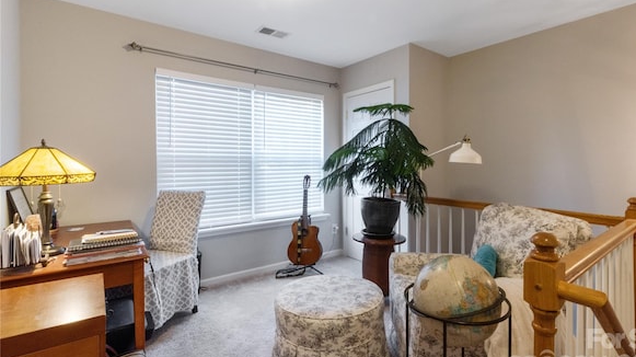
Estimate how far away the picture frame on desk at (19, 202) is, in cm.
191.5
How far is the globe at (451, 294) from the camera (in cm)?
93.6
